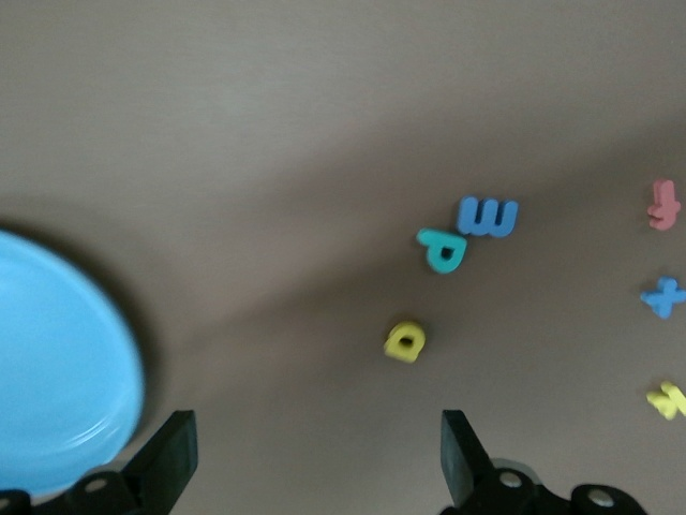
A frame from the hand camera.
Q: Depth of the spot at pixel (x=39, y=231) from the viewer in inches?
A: 10.1in
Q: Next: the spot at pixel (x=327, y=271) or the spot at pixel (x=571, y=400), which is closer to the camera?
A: the spot at pixel (x=327, y=271)
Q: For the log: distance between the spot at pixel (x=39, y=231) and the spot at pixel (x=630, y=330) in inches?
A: 16.3in
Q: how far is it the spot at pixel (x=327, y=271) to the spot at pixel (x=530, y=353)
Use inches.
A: 6.5in
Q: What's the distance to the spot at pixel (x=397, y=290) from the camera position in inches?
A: 11.2in
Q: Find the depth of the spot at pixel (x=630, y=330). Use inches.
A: 12.1in
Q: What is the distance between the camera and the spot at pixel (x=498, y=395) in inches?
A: 12.5in
